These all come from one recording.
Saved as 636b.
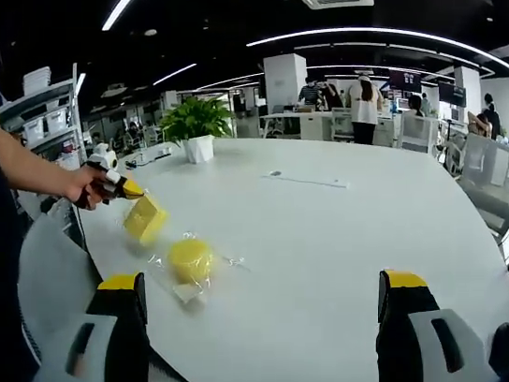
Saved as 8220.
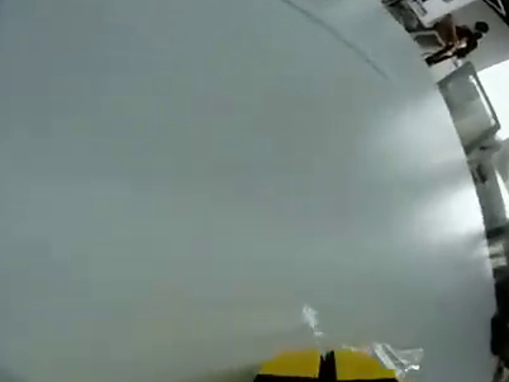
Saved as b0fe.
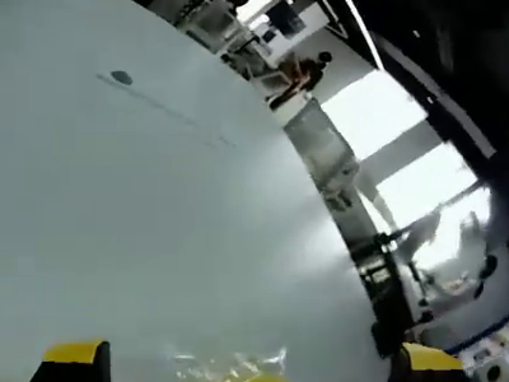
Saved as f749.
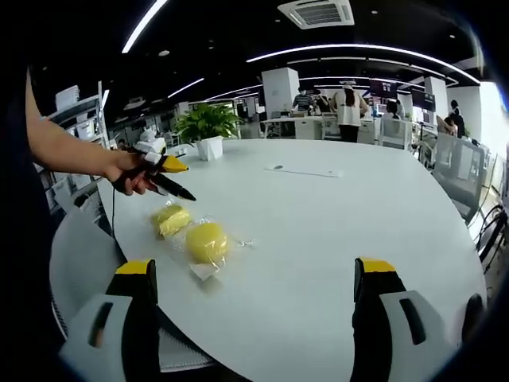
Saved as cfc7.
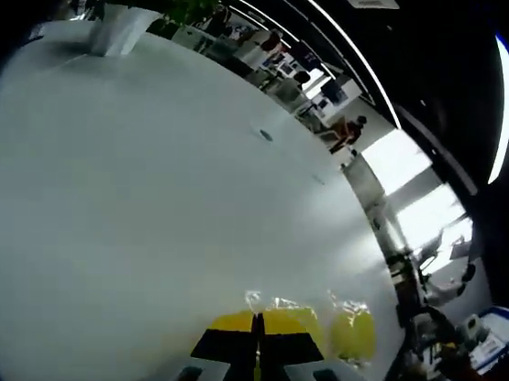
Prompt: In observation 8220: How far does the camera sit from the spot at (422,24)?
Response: 2.22 m.

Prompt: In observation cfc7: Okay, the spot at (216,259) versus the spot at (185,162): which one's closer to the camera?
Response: The spot at (216,259).

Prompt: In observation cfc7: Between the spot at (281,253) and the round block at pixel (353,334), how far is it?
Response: 0.15 m.

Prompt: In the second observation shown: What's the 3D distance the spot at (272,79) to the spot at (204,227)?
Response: 0.13 m.

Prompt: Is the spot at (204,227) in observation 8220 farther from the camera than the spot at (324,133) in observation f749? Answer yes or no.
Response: No.

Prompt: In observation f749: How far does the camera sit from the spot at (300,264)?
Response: 0.25 m.

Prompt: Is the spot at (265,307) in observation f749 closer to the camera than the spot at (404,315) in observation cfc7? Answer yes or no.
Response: Yes.

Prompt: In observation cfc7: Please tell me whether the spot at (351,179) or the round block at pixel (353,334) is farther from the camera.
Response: The spot at (351,179).

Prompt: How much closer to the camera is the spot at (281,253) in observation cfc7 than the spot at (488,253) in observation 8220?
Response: 0.23 m.

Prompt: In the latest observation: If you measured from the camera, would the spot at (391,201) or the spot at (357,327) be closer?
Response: The spot at (357,327).

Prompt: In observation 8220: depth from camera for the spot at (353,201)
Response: 0.20 m.

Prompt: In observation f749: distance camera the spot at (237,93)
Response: 5.98 m.

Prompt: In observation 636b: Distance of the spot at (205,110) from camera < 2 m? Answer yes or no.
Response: Yes.

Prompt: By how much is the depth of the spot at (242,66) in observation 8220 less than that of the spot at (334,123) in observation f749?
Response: 2.47 m.

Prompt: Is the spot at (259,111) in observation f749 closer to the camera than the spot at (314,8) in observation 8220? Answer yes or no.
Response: No.

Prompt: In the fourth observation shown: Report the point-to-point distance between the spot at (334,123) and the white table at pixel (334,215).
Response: 2.92 m.

